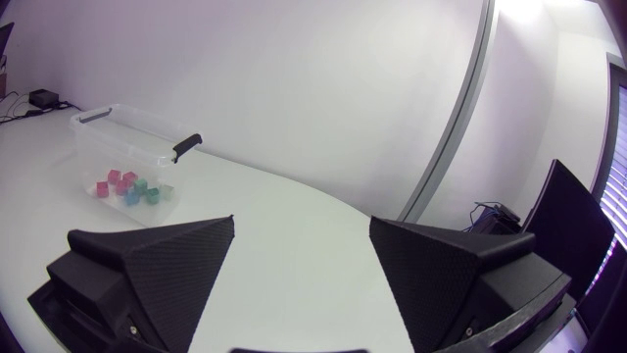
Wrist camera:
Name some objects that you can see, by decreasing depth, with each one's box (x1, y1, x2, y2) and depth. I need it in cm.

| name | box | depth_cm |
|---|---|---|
| teal cube | [160, 184, 174, 201] | 36.6 |
| teal cube | [124, 189, 140, 206] | 32.7 |
| teal cube | [146, 188, 160, 204] | 32.6 |
| red cube | [116, 179, 130, 196] | 31.6 |
| teal cube | [133, 178, 148, 195] | 31.4 |

